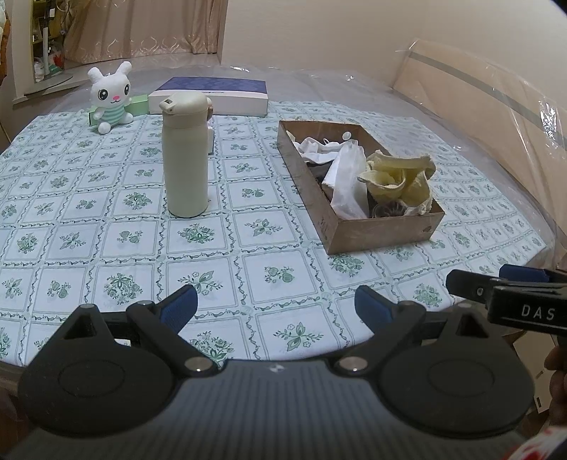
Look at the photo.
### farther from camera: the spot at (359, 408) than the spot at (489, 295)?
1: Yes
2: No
2

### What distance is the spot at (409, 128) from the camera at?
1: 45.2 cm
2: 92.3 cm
2

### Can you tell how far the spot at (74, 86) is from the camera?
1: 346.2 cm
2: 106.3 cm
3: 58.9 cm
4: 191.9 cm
2

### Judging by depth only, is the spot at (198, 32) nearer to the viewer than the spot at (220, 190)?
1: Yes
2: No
2

